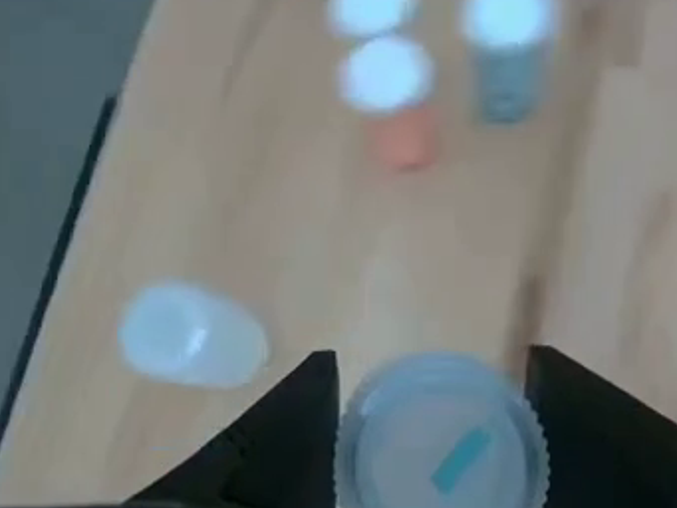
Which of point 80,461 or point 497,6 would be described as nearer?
point 497,6

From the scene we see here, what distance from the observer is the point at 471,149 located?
10.47 inches

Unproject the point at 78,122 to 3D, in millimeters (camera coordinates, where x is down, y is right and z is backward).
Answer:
(-285, -562, -1422)

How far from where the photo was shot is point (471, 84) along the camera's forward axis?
10.77 inches

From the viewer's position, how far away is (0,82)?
1502 millimetres

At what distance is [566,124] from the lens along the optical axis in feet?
1.352

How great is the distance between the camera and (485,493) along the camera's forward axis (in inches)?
3.40

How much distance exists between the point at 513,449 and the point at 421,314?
0.542 feet

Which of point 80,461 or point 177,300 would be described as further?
point 80,461

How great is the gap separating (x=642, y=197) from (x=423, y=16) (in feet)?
0.638

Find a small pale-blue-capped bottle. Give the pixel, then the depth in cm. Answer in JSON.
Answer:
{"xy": [439, 473], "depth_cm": 8.7}

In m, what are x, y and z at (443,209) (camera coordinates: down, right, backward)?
(-0.018, 0.043, -0.262)

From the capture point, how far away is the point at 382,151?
0.867ft

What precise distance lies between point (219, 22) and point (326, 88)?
6.6cm

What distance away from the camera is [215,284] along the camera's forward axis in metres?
0.274

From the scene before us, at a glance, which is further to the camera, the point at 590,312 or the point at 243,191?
the point at 590,312

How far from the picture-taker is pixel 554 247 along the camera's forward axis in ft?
1.293

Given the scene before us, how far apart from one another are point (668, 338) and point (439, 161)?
20.0 cm
